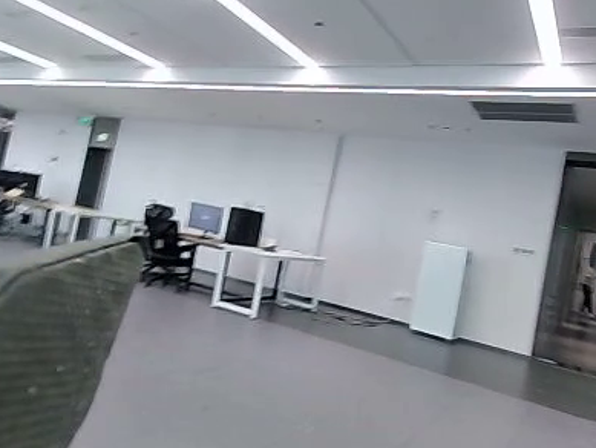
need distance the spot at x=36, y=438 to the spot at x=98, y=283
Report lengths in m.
0.024 m
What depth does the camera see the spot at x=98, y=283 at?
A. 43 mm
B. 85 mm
B
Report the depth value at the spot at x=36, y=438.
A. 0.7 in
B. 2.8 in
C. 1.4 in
B
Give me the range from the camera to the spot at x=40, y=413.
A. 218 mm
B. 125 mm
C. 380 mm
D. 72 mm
D
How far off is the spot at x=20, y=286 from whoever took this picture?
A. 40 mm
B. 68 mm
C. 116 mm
B
